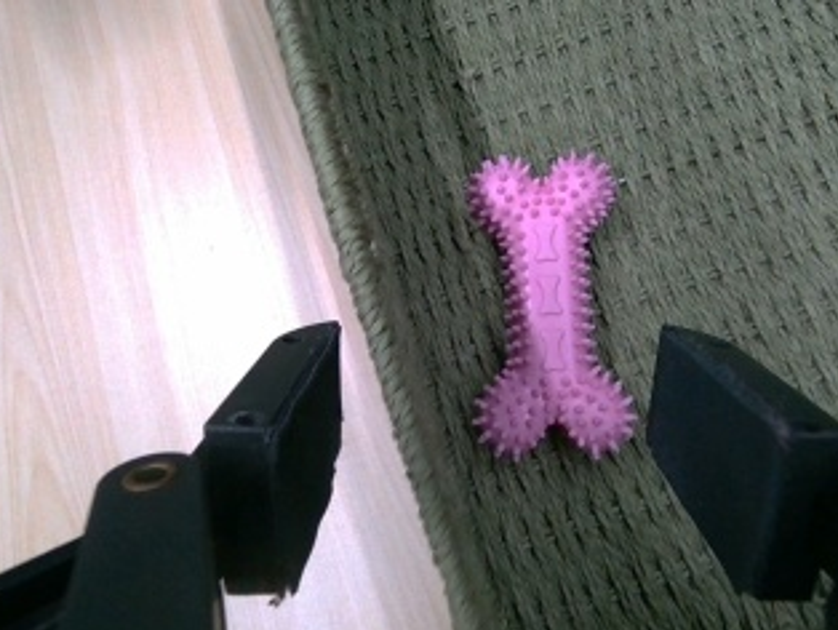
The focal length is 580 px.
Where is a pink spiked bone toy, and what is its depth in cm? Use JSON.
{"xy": [540, 214], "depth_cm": 22.2}
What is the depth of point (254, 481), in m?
0.070
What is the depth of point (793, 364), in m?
0.230
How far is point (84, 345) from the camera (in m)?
0.267
